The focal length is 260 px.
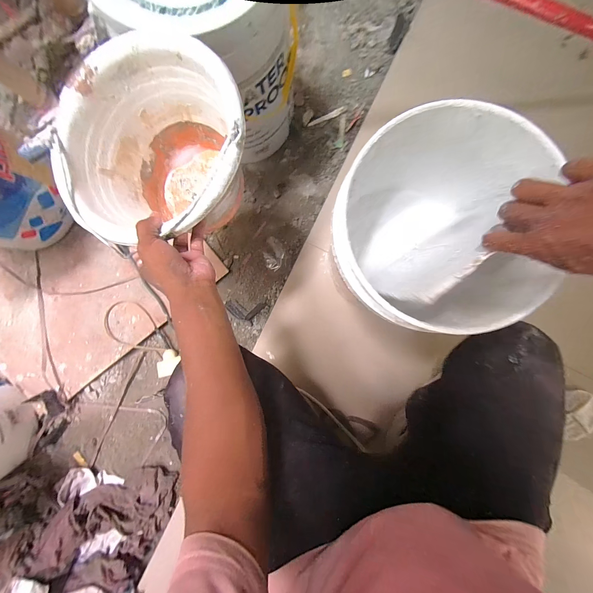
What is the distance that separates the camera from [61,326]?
712mm

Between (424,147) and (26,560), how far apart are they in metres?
1.284

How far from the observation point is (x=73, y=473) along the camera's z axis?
28.16 inches

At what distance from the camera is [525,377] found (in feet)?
1.281

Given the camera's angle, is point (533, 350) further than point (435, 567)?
Yes

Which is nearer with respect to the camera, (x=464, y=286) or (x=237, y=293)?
(x=464, y=286)

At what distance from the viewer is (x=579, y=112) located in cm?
71.6

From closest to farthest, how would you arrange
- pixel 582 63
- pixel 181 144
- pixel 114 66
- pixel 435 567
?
pixel 435 567, pixel 114 66, pixel 181 144, pixel 582 63

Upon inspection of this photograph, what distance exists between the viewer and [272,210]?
706 mm

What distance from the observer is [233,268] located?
27.90 inches

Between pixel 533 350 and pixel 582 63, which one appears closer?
pixel 533 350

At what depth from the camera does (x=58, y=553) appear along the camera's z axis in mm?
665

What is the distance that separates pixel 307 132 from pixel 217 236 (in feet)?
1.223

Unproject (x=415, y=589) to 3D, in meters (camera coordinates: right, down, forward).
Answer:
(0.086, 0.210, 0.186)

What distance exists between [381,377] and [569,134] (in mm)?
912

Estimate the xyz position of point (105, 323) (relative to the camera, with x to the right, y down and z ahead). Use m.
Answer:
(-0.520, 0.073, 0.705)

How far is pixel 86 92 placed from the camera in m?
0.333

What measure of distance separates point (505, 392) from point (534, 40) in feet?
2.900

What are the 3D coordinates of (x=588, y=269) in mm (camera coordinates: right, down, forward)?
(228, -21, 202)

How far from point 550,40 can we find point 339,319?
0.873 meters

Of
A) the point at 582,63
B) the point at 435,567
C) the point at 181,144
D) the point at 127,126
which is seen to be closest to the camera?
the point at 435,567

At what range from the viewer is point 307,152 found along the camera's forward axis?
0.705 m

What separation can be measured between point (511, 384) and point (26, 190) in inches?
39.47
